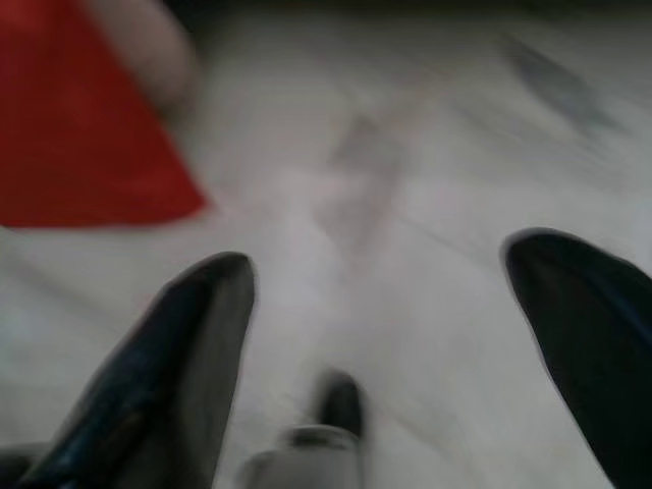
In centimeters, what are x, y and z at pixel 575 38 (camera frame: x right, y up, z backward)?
(44.4, 37.1, -71.4)

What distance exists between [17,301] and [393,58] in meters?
0.826

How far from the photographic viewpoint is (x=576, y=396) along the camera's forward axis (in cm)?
7.9

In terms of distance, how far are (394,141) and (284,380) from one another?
43.7 cm

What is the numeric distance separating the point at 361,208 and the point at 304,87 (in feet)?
0.833

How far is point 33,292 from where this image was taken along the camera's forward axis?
750mm

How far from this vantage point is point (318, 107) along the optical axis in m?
0.720

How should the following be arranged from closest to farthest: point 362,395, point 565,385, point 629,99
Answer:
point 565,385 < point 362,395 < point 629,99

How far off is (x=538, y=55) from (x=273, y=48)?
1.559 ft

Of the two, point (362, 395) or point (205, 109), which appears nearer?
point (362, 395)

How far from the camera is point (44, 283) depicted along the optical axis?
748 mm

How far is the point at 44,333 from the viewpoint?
74.3 cm

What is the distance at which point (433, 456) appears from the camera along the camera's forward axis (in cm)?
59.8

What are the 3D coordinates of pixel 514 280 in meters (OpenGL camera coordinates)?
(0.046, -0.009, -0.099)

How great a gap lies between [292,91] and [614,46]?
57.7 cm

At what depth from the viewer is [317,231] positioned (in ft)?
2.160

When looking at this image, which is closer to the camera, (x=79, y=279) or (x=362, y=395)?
(x=362, y=395)

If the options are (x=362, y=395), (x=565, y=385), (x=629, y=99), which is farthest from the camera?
(x=629, y=99)

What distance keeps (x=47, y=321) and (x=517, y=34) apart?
1003 millimetres

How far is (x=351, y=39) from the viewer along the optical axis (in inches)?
28.64

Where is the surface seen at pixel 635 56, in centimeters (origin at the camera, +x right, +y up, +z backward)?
(54.4, 33.4, -70.7)

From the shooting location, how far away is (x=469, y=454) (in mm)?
589

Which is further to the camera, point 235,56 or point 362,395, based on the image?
point 235,56
